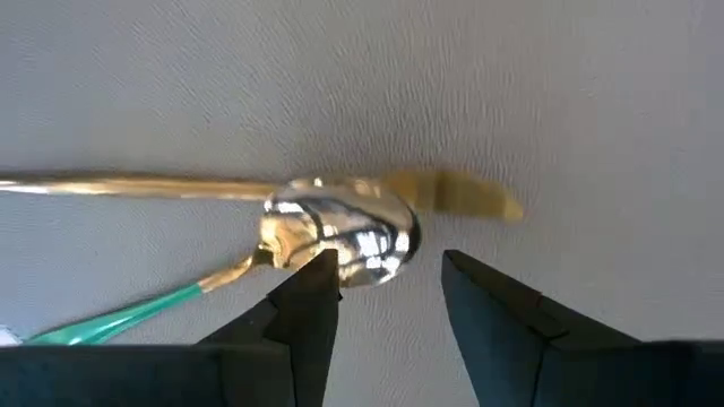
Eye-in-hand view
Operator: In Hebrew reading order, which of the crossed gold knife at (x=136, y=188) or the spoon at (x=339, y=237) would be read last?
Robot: the crossed gold knife
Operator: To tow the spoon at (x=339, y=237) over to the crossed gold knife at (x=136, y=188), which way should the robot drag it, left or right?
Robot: left
